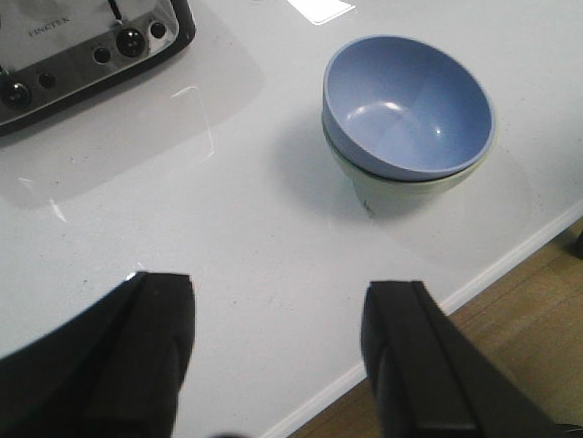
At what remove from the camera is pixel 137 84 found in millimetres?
509

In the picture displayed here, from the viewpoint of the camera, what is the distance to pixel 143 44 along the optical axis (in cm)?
47.4

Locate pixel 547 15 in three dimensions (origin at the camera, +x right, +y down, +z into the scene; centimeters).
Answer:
(26.5, -21.0, 51.0)

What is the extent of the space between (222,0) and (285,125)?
8.49 inches

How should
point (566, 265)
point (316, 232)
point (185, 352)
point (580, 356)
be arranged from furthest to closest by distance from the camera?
point (566, 265) > point (580, 356) > point (316, 232) > point (185, 352)

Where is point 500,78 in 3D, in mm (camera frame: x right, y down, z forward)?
(199, -135, 472)

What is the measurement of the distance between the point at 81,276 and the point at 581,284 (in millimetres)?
1178

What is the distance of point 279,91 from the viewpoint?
1.595 ft

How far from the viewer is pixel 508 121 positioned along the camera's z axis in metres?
0.445

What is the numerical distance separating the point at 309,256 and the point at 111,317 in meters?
0.304

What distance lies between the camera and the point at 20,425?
64 mm

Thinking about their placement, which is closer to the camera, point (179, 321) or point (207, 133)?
point (179, 321)

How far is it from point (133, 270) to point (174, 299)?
0.312m

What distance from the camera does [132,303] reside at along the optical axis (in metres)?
0.101

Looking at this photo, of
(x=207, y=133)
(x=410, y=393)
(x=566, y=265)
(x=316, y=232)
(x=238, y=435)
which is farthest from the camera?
(x=566, y=265)

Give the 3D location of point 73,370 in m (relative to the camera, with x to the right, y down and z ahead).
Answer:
(-0.033, 0.023, 0.076)

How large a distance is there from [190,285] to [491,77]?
44.7 centimetres

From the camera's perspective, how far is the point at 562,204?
39.9 centimetres

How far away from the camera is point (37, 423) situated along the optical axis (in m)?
0.066

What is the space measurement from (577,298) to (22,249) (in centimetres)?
118.9

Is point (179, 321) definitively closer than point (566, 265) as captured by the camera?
Yes

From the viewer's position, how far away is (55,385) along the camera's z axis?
7.2cm

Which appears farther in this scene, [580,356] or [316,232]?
[580,356]
